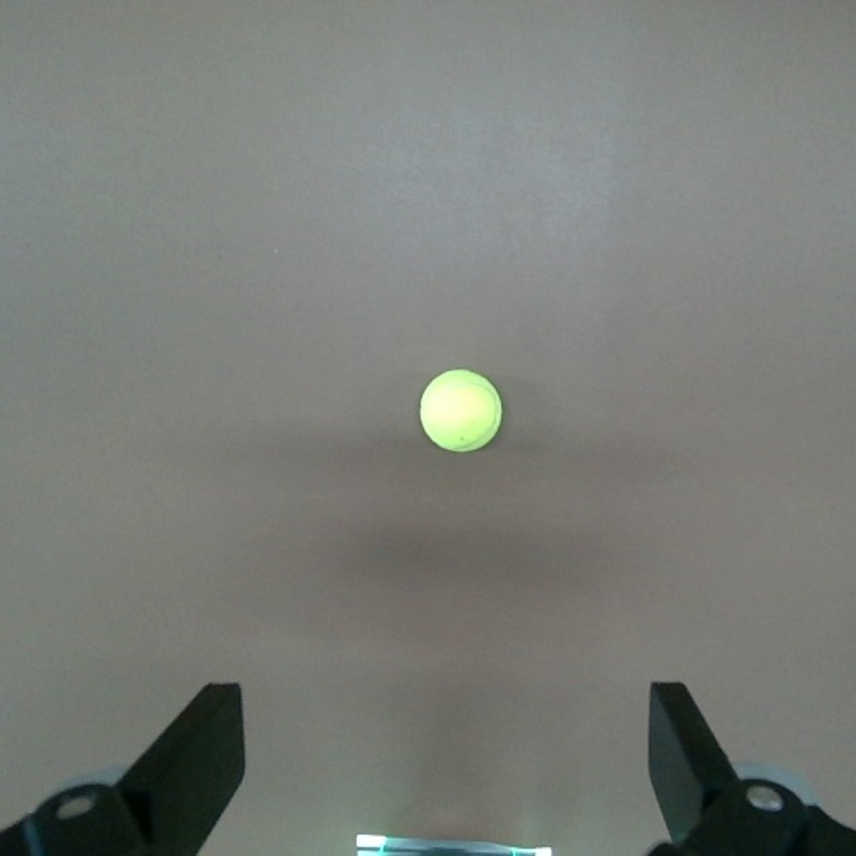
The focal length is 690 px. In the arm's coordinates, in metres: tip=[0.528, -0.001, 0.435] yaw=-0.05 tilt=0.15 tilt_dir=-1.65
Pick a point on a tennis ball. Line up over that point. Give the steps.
Tennis ball: pixel (460, 405)
Where the gripper would land: (480, 396)
Offset right in the picture ≈ -0.016 m
Offset up in the picture ≈ -0.006 m
Picture right, in the arm's axes = (cos(yaw), sin(yaw)) = (cos(-0.05), sin(-0.05)) = (0.999, -0.050)
Picture up, in the arm's axes = (-sin(yaw), cos(yaw)) = (0.050, 0.999)
Move = offset right * picture right + offset up * picture up = -0.016 * (0.999, -0.050) + (-0.006) * (0.050, 0.999) = (-0.016, -0.005) m
New position = tip + move = (0.528, -0.001) + (-0.016, -0.005) = (0.512, -0.006) m
Distance to move = sqrt((-0.016)^2 + (-0.005)^2) = 0.017 m
Already lined up (within 0.02 m)? 0.017 < 0.02, so yes
